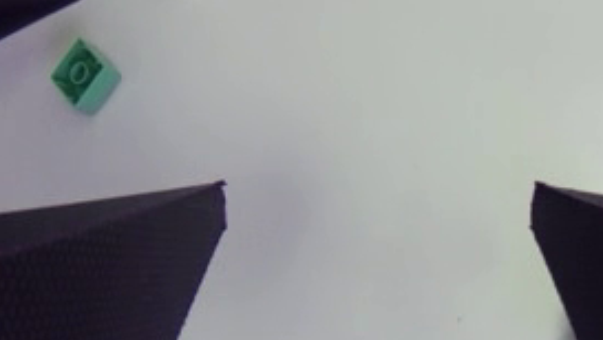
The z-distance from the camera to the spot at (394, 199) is 24.8 cm.
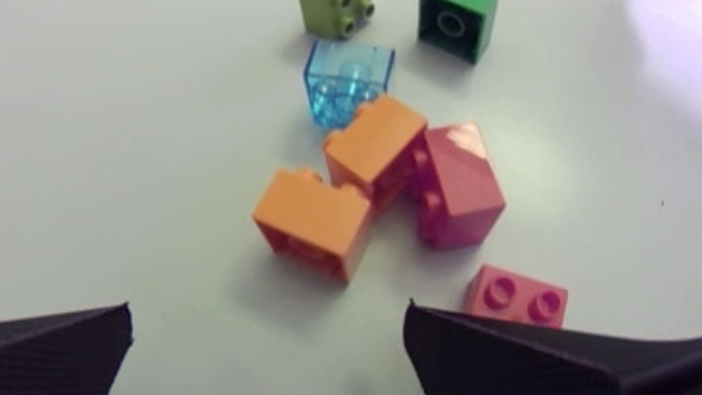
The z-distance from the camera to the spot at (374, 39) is 20.0 cm.
